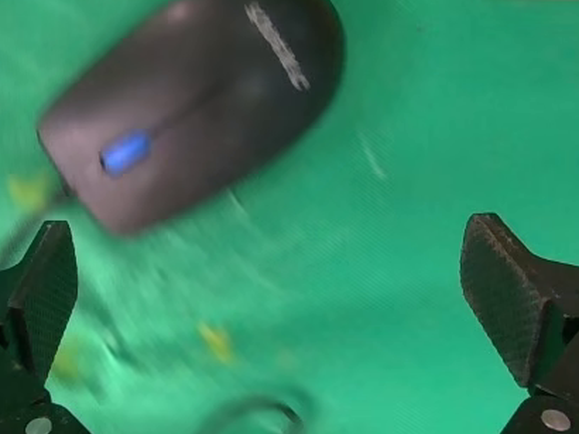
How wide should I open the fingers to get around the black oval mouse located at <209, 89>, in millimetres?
61 mm.
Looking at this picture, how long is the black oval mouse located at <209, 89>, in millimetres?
110 mm.
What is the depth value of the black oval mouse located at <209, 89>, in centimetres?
20.4 cm.
